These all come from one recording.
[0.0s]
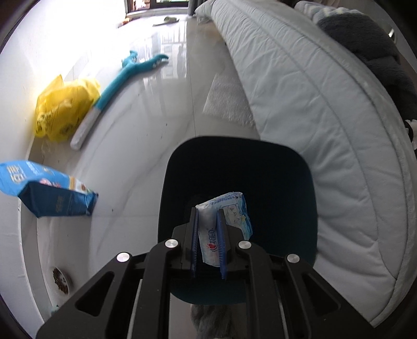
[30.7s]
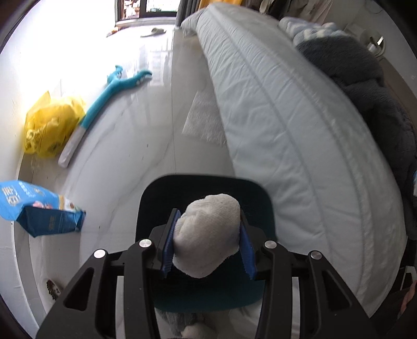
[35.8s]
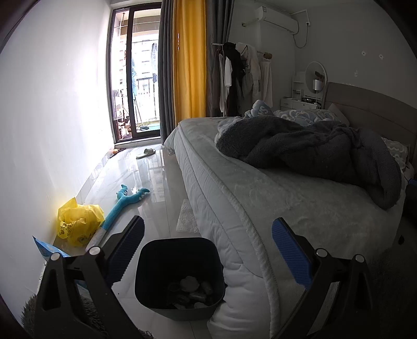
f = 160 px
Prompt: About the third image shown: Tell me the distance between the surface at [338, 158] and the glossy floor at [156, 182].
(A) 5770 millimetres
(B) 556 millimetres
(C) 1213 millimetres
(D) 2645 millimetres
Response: C

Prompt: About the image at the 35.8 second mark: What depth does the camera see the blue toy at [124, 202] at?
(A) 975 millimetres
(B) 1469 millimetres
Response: A

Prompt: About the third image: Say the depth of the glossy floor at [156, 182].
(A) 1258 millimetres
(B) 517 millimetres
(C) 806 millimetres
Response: A

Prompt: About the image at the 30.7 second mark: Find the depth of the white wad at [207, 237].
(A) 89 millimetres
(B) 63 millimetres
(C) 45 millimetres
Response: A

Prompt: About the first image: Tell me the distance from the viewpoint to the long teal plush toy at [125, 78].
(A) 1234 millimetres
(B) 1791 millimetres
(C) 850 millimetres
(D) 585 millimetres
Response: D

